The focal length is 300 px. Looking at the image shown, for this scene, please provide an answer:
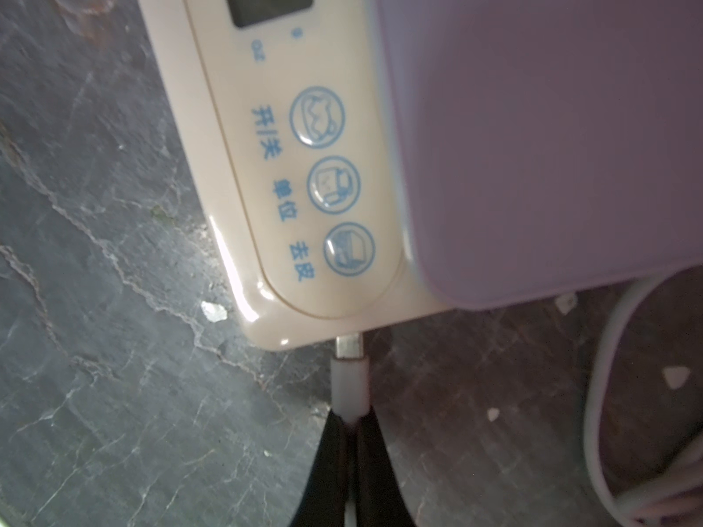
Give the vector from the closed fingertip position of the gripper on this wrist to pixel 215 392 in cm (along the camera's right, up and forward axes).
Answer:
(-4.5, 0.7, 0.7)

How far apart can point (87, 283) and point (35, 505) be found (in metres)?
0.089

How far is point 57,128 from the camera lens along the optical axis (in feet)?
0.277

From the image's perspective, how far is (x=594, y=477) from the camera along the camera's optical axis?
111 mm

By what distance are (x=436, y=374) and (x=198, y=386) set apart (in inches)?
3.26

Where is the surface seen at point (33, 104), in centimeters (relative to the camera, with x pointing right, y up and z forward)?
(-9.4, 4.3, 8.3)

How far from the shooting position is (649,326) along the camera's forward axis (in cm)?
10.2

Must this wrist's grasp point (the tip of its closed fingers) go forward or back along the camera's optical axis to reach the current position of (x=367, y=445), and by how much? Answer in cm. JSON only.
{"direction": "back", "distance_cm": 1.9}

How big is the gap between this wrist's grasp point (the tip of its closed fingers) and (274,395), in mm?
27

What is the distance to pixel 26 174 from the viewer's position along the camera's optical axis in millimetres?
87

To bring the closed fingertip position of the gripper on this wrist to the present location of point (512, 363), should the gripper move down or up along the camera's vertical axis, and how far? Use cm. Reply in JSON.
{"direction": "up", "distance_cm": 1.7}

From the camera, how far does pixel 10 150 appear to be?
8.5cm

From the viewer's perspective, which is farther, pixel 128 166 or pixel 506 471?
pixel 506 471

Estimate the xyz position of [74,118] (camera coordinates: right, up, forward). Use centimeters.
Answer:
(-8.2, 4.0, 8.4)

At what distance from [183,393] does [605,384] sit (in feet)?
0.481

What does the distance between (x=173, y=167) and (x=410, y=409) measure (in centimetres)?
10.7

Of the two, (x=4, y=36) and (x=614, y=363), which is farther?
(x=614, y=363)

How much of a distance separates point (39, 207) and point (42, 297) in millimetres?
27

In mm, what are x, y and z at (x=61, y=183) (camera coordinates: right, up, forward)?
(-89, 23, 87)

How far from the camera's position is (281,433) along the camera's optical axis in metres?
0.106

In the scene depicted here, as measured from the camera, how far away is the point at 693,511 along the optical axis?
117mm

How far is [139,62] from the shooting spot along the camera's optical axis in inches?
3.21

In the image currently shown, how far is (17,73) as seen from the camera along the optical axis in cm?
8.1

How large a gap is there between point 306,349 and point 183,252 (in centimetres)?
5.0
